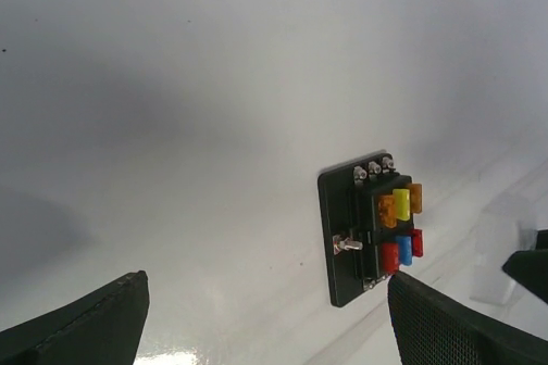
The tiny red fuse at <418, 250> is on the left or the right of the end effector? Return JSON.
=> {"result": "right"}
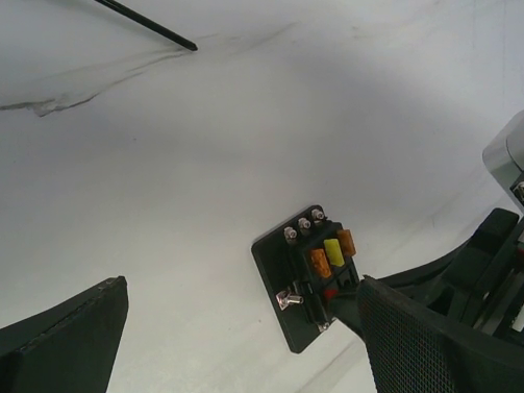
The thin black rod is on the left or the right of the end effector? Return JSON.
=> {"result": "left"}
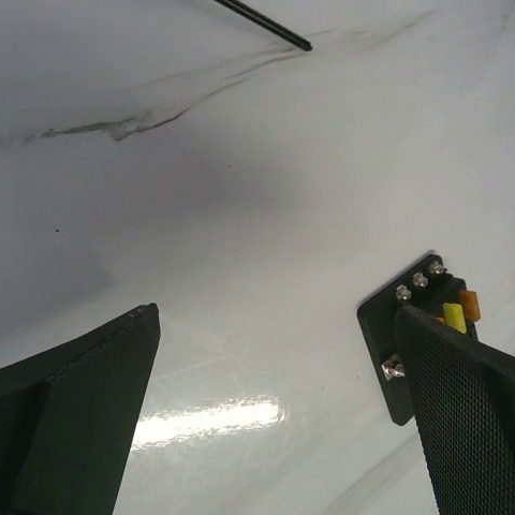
The thin black rod is on the left or the right of the end effector? Return JSON.
=> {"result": "right"}
